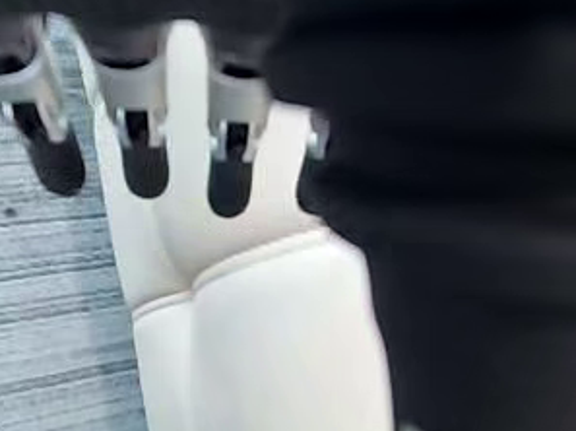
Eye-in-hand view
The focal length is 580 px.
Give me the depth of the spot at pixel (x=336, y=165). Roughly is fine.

The camera is 0.07 m from the spot at pixel (x=336, y=165).

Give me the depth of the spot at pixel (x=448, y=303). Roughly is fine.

The camera is 0.06 m from the spot at pixel (x=448, y=303).

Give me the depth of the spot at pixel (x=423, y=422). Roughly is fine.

The camera is 0.06 m from the spot at pixel (x=423, y=422).

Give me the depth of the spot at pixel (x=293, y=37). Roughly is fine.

The camera is 0.06 m from the spot at pixel (x=293, y=37).

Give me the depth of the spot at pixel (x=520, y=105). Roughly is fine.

The camera is 0.05 m from the spot at pixel (x=520, y=105).

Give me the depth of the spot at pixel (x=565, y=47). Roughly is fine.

The camera is 0.05 m from the spot at pixel (x=565, y=47).

